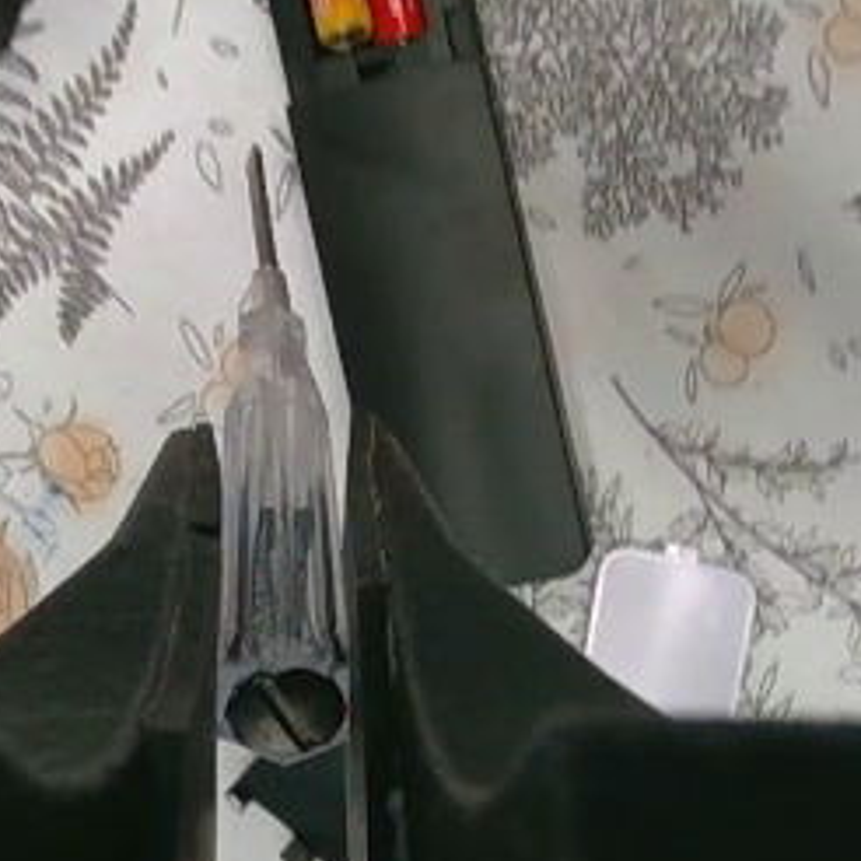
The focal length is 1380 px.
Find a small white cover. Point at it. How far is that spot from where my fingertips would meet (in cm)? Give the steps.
Where the fingertips would meet: at (296, 462), depth: about 14.9 cm
Small white cover: at (677, 628), depth: about 24.9 cm
Ahead = object depth - fingertip depth = 24.9 - 14.9 = 10.0 cm
Right of the fingertips: about 6.8 cm
Down from the fingertips: about 4.3 cm
Distance = sqrt(ahead^2 + right^2 + down^2) = sqrt(10.0^2 + 6.8^2 + 4.3^2) = 12.8 cm
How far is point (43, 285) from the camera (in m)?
0.288
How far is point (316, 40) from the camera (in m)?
0.252
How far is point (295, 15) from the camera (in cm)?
25.3
